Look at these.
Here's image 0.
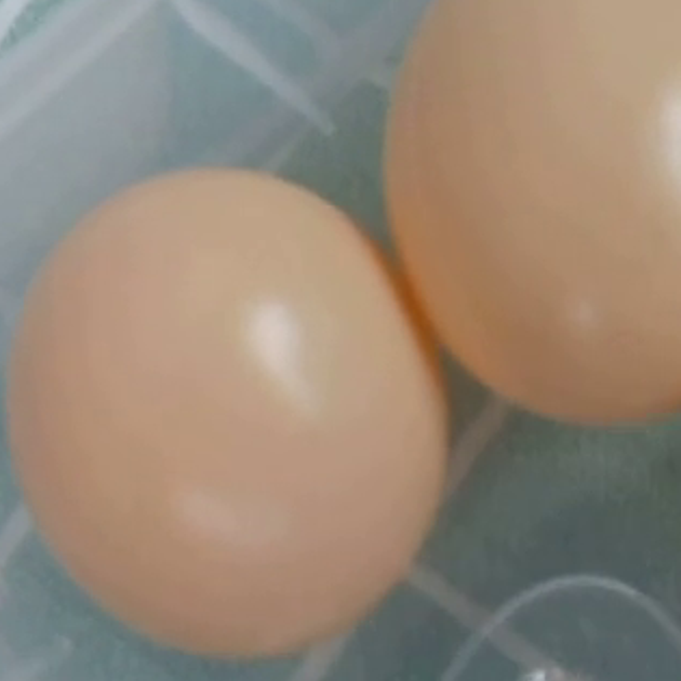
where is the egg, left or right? left
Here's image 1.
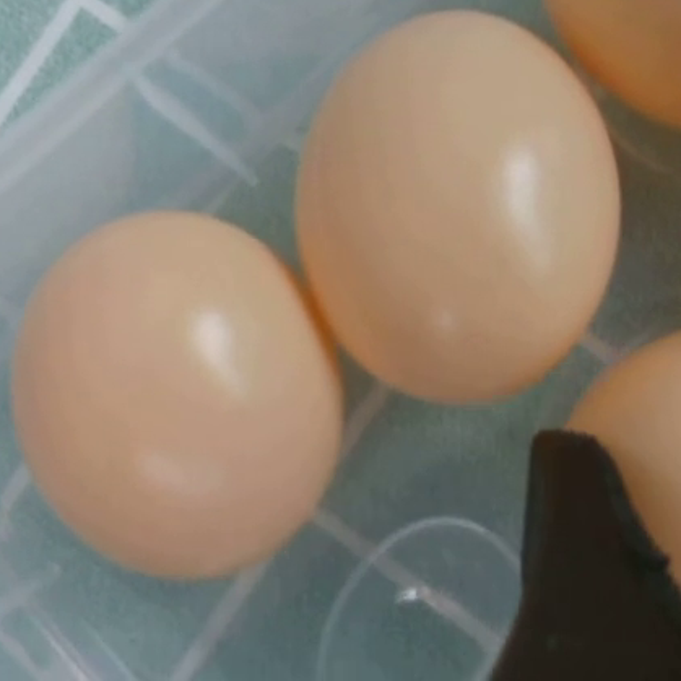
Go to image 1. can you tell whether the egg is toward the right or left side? left
